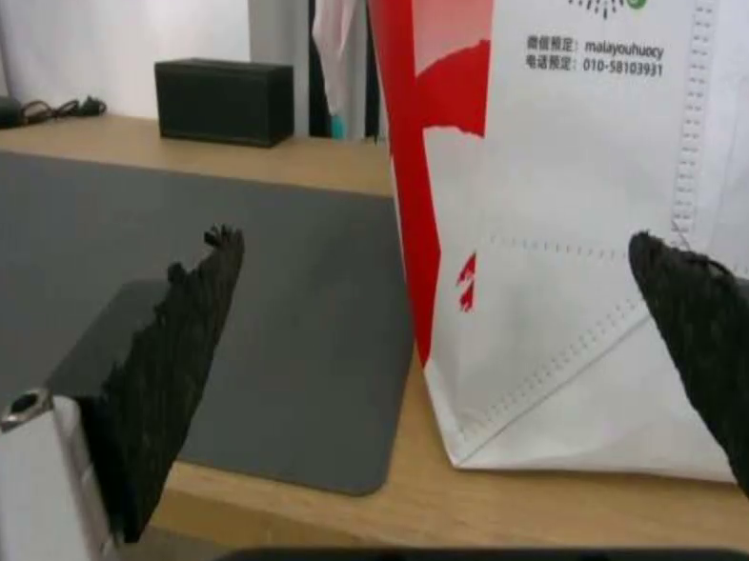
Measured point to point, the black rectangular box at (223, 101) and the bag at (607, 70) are 70 cm apart.
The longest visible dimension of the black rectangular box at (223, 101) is 23 cm.
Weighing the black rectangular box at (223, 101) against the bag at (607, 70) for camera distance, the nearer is the bag.
